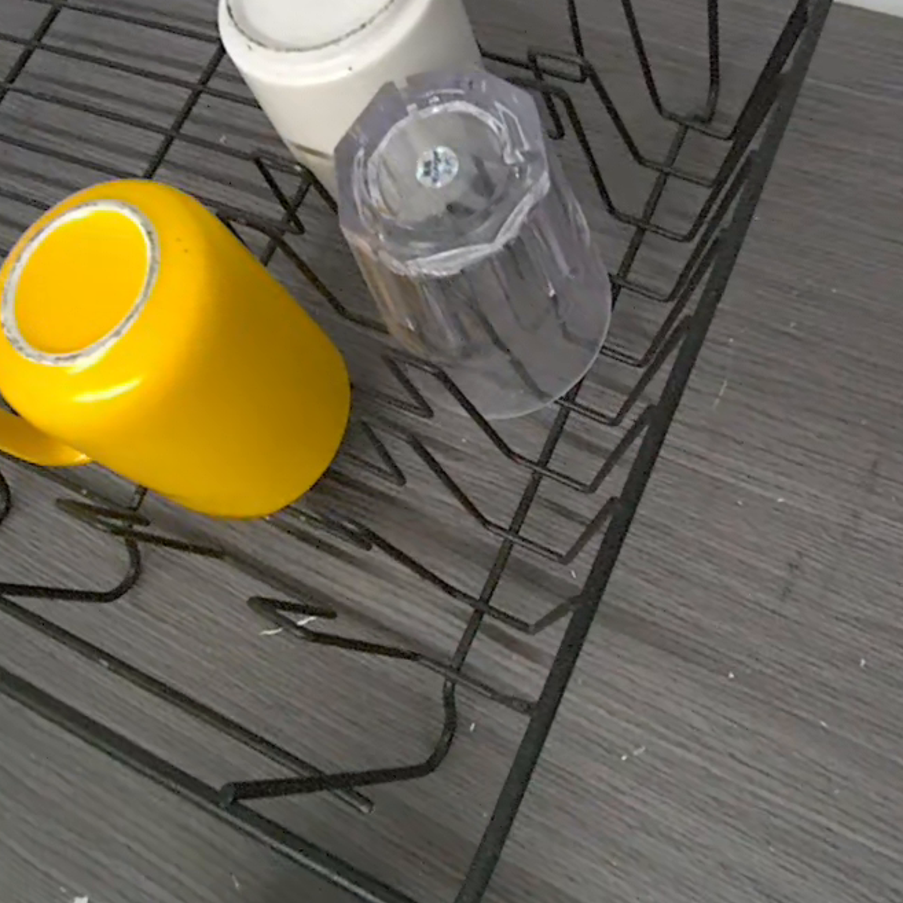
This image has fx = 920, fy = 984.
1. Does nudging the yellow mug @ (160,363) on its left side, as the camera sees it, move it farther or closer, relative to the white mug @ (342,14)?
Closer
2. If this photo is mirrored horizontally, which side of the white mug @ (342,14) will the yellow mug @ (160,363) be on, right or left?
Right
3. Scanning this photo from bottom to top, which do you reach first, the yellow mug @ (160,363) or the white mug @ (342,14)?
The yellow mug
